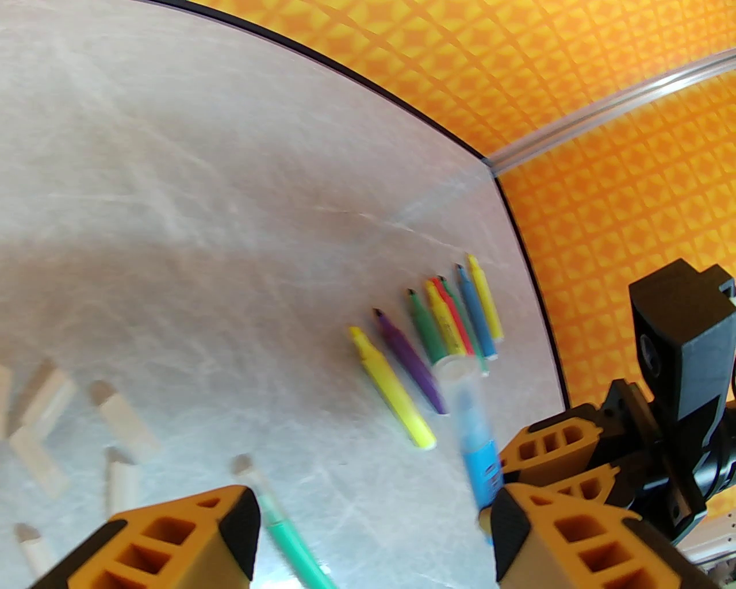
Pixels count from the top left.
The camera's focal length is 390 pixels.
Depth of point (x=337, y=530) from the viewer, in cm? Looks like 23.1 centimeters.
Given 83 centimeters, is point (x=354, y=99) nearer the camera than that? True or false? True
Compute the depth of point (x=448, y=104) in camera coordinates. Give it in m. 0.596 meters.
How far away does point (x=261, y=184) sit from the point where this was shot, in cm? Its depth is about 28.2 centimeters.
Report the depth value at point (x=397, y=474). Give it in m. Approximately 0.288 meters.
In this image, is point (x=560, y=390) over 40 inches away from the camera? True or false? False
